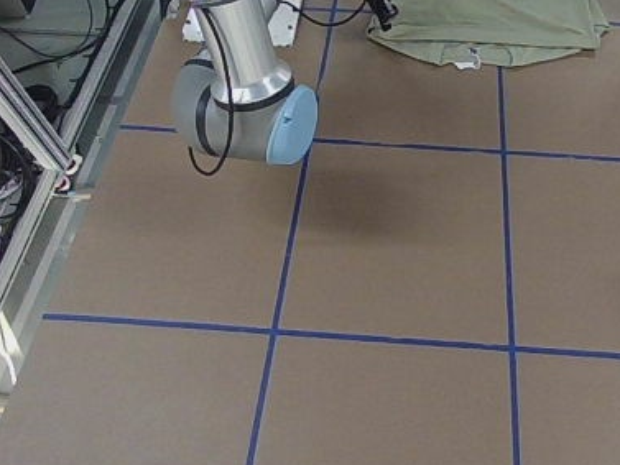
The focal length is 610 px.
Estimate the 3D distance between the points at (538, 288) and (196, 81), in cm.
66.6
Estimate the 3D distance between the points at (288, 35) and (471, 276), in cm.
70.9
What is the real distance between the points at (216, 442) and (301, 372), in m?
0.160
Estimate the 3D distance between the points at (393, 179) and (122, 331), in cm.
54.8
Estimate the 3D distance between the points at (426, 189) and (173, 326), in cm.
51.4
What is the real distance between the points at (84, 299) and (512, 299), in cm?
74.2
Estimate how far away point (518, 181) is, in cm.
119.3
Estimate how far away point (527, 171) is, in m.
1.211
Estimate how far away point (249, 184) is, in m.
1.182
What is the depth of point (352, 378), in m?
0.974
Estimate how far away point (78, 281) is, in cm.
106.7
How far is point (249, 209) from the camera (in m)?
1.153
